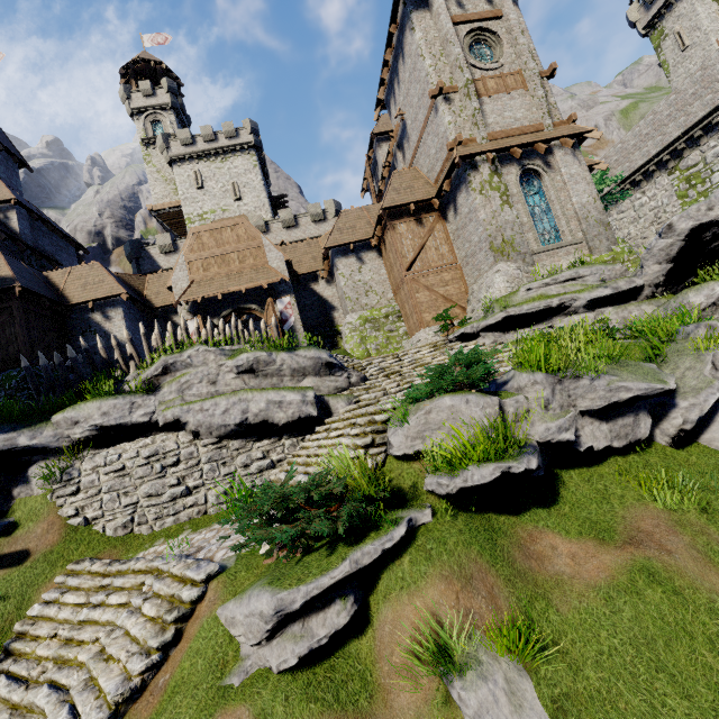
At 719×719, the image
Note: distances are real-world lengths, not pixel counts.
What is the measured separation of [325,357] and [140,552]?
7.65 m

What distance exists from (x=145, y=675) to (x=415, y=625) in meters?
4.09

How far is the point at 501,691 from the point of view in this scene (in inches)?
167

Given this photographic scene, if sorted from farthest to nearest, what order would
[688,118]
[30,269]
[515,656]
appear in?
[688,118] > [30,269] > [515,656]

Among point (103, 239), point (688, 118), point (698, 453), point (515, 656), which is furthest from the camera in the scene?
point (103, 239)

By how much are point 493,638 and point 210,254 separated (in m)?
21.3

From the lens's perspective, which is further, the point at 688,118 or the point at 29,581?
the point at 688,118

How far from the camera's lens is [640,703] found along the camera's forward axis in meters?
4.18

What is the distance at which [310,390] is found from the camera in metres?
11.9

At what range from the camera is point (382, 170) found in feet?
84.3

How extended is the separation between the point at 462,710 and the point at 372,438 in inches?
170

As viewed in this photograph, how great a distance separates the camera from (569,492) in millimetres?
6699

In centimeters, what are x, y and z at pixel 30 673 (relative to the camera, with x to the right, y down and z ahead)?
(-621, 593, 679)

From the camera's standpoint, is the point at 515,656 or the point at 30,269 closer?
the point at 515,656

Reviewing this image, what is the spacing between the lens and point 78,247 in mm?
28984

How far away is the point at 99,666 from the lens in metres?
5.85

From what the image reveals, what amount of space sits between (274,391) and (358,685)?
8025 mm

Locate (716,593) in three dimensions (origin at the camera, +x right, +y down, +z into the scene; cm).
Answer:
(486, 319, 490)

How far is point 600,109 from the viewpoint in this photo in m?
75.4

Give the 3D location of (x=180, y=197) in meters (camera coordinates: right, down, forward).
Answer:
(-20.86, -18.90, 41.84)

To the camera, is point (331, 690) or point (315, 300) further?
point (315, 300)

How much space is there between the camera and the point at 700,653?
4.46 meters

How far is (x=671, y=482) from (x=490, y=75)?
1917 centimetres
